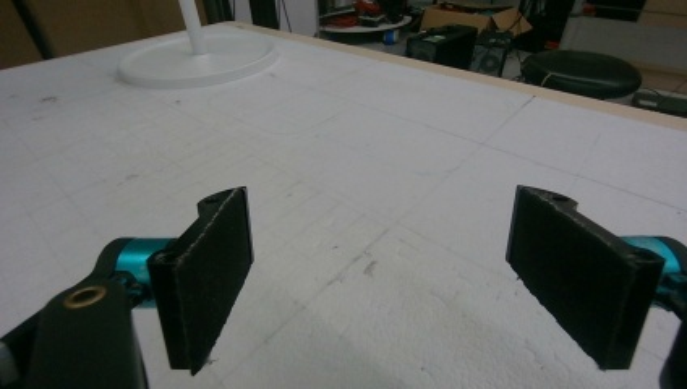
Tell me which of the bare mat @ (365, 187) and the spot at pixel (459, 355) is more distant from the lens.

The bare mat @ (365, 187).

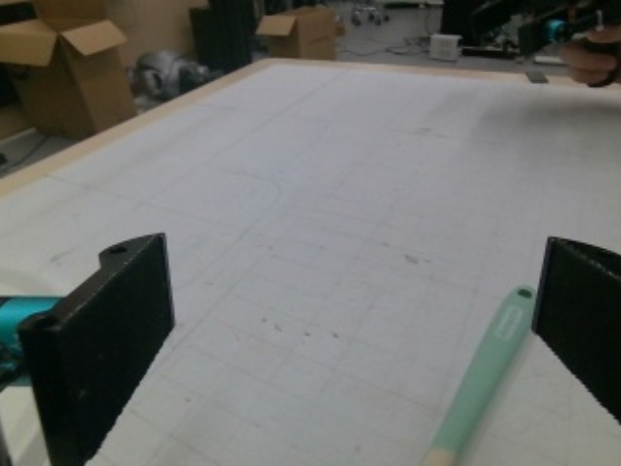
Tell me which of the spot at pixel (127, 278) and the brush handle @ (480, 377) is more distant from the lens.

The brush handle @ (480, 377).

